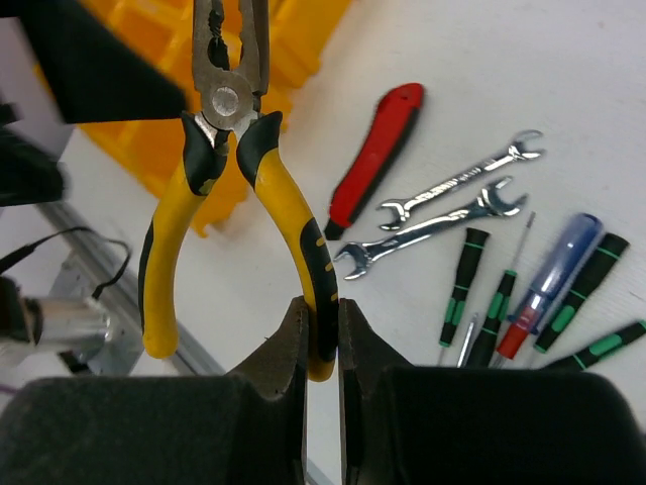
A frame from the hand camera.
| point (291, 323) to point (143, 380) depth separation | 8 centimeters |
| straight-line distance point (143, 380) to point (410, 122) | 35 centimeters |
| point (406, 163) to point (621, 171) straight line | 16 centimeters |
| line length point (109, 317) to point (322, 158) | 33 centimeters |
| point (410, 122) depth | 35 centimeters |
| camera depth of point (406, 163) | 36 centimeters |
